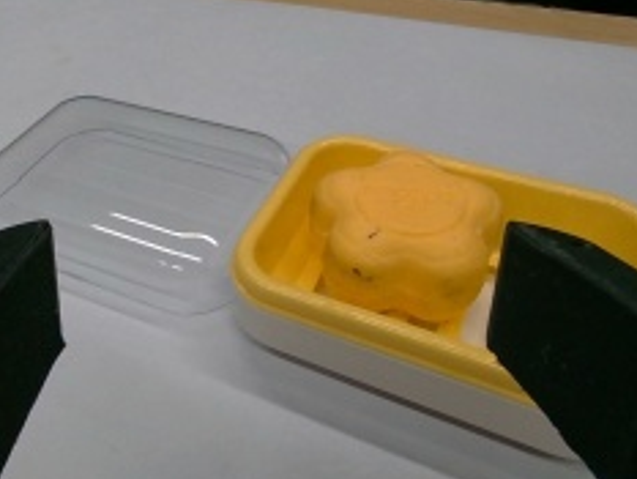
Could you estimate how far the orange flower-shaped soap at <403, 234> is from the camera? I'd estimate 7.6 inches.
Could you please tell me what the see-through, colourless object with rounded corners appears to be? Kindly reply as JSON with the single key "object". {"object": "clear plastic lid"}
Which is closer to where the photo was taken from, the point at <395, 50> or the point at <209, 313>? The point at <209, 313> is in front.
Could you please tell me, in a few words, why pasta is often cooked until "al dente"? To keep it slightly firm.
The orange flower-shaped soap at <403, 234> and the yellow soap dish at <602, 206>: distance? That's roughly 3.1 inches.
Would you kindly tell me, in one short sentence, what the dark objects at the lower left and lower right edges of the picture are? They are the black fingers of the gripper.
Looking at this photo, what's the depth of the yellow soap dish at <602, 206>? The depth is 8.8 inches.
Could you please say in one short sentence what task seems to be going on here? The gripper seems to be placing a flower-shaped item into a container or taking it out.
